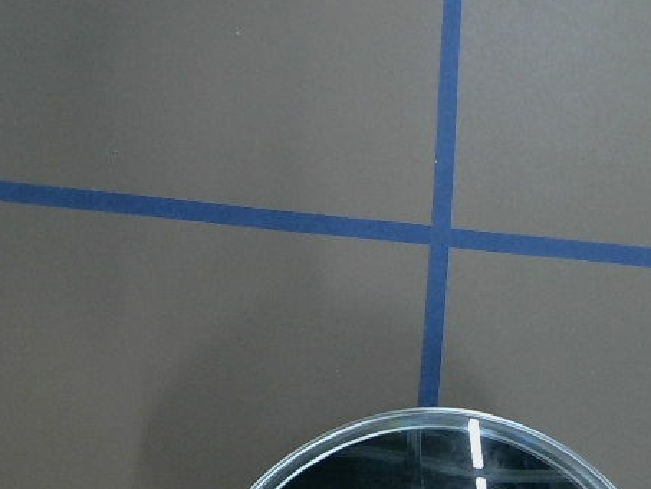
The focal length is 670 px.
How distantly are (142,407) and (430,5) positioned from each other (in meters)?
0.251

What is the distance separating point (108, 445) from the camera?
1.037ft

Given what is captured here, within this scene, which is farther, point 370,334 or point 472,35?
point 472,35

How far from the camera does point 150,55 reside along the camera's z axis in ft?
1.149

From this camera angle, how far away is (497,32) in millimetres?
355

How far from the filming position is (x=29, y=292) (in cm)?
32.8

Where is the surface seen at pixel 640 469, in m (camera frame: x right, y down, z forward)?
(0.156, 0.111, 0.315)

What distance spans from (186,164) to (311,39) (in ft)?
0.300

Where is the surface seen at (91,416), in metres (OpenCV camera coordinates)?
(-0.110, 0.081, 0.318)

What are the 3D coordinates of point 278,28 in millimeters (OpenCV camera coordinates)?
(-24, -111, 353)

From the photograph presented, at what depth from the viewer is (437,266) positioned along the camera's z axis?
332 mm

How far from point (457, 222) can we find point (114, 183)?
17.2 cm

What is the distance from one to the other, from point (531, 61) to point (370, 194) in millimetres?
113

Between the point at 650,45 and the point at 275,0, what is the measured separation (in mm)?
201

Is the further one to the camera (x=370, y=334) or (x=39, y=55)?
(x=39, y=55)

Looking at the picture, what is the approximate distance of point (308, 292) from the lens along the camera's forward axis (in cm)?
33.0

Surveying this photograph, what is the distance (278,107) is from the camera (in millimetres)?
346

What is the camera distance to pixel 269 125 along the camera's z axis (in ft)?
1.129

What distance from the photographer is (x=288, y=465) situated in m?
0.227

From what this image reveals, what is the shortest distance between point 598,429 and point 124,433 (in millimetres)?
230
